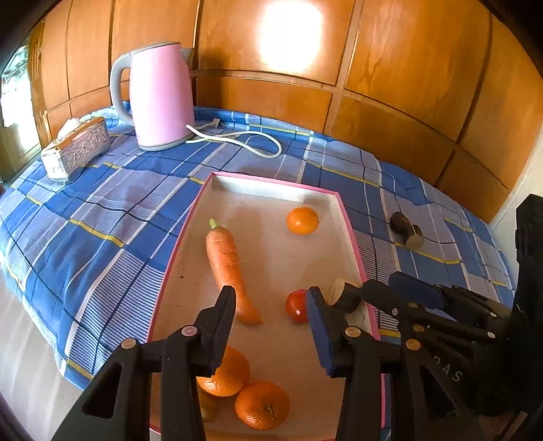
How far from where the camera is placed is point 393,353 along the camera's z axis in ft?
0.208

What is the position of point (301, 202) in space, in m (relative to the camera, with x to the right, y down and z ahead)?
(0.046, -0.050, 0.300)

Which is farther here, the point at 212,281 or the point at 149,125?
the point at 149,125

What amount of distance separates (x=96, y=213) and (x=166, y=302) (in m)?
0.211

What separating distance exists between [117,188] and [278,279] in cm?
30.1

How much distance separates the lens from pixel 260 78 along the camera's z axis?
1.342 feet

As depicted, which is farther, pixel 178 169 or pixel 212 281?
pixel 178 169

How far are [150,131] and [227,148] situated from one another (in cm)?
17.4

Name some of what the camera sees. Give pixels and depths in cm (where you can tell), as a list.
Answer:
- pink kettle (160, 98): 29.9 cm
- white cord (244, 139)
- orange (303, 221): 24.0 cm
- carrot (227, 265): 18.1 cm
- red tomato (295, 305): 17.0 cm
- pink-rimmed white tray (272, 181): 28.4 cm

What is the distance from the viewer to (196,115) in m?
0.479

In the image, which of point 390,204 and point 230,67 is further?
point 230,67

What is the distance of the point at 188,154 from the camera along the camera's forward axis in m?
0.359

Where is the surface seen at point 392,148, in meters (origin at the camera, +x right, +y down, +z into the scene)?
(0.329, -0.236, 0.454)

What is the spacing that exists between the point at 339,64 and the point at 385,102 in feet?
0.475

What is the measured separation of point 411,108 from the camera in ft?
1.179

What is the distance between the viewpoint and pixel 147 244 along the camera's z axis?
0.702ft

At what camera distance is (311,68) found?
0.366m

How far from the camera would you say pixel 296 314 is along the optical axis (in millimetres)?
169
